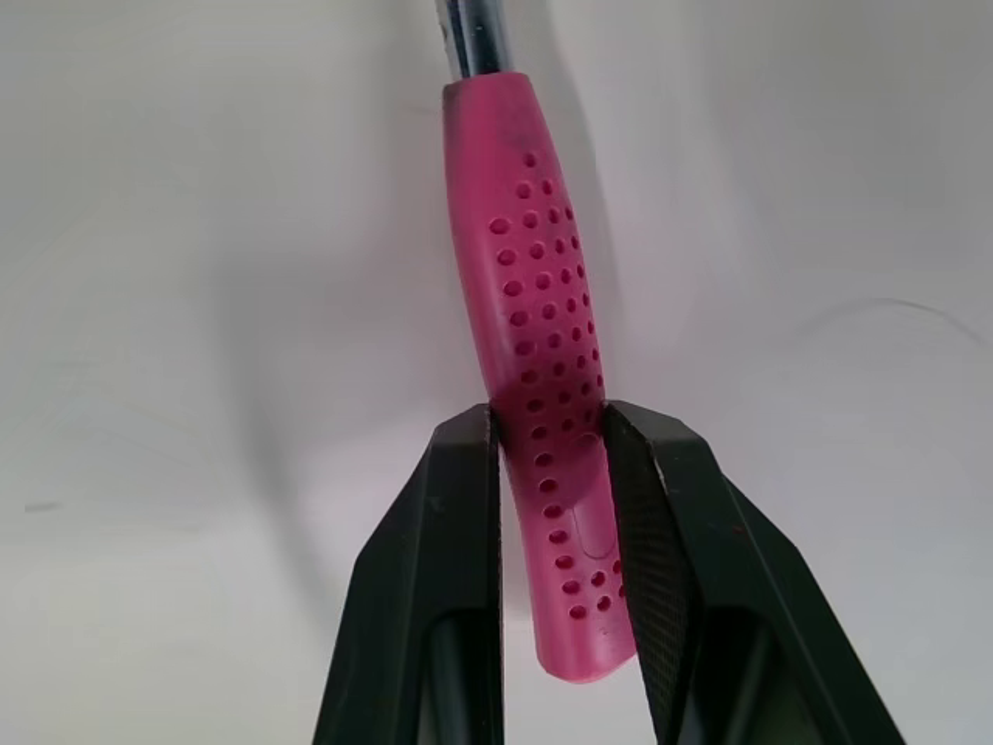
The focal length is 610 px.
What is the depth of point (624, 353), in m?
0.104
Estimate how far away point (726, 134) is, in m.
0.104
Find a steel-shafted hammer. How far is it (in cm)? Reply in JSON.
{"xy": [529, 266], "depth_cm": 9.2}
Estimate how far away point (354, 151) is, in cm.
9.6
